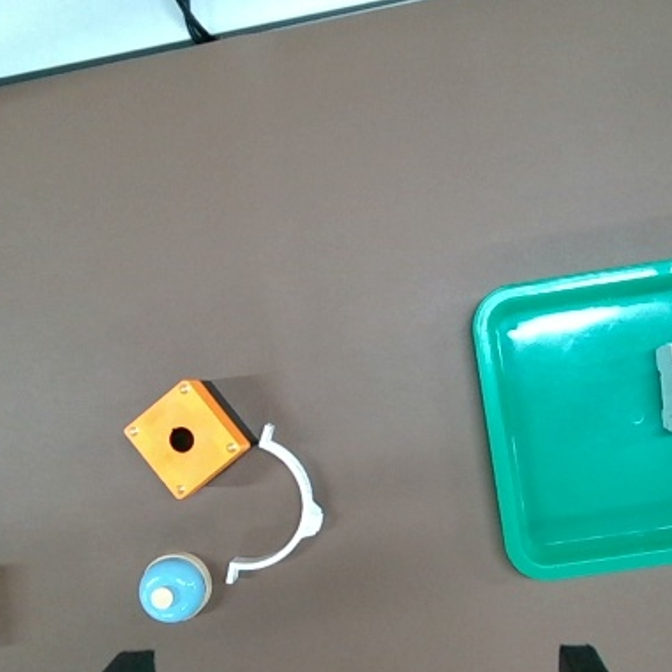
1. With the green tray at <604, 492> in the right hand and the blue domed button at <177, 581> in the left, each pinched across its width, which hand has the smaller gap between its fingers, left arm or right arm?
left arm
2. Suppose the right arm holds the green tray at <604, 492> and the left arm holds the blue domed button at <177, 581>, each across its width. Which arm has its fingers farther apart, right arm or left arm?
right arm
